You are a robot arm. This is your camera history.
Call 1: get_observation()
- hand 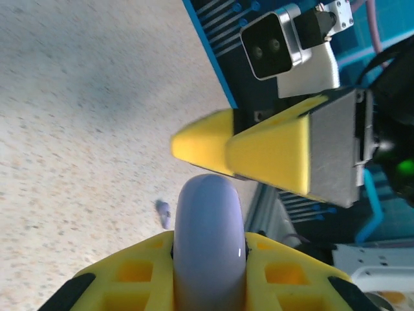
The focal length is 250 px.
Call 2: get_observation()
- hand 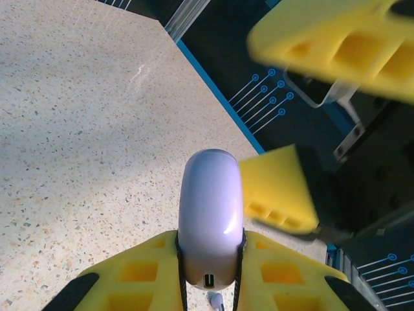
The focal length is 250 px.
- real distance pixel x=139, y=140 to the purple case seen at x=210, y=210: 11.7 inches
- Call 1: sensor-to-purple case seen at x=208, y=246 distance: 2.5 inches
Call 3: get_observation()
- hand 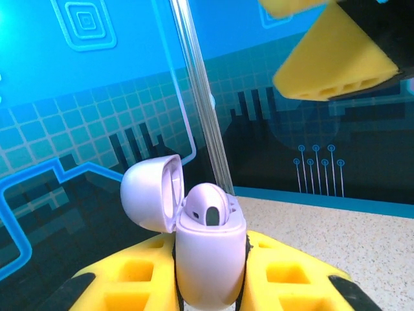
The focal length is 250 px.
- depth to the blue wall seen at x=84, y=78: 20.5 inches
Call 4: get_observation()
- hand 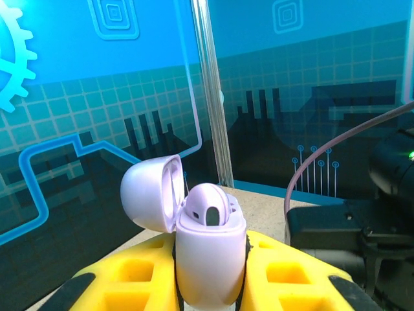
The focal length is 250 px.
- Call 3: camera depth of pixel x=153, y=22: 25.6 inches
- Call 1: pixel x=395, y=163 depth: 8.7 inches
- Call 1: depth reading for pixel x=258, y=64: 7.7 inches
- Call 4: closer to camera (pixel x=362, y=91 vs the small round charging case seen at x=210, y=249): the small round charging case seen at x=210, y=249
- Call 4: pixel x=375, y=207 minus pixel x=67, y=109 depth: -12.3 inches
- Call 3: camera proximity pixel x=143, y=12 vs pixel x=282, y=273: pixel x=282, y=273
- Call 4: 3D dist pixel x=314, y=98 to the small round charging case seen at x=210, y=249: 25.9 inches
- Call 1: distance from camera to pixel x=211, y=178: 3.0 inches
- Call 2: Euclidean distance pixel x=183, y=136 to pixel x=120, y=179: 6.5 inches
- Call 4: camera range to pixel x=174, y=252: 3.0 inches
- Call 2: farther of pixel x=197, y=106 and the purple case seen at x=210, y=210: pixel x=197, y=106
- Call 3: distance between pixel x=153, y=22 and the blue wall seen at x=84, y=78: 10.0 inches
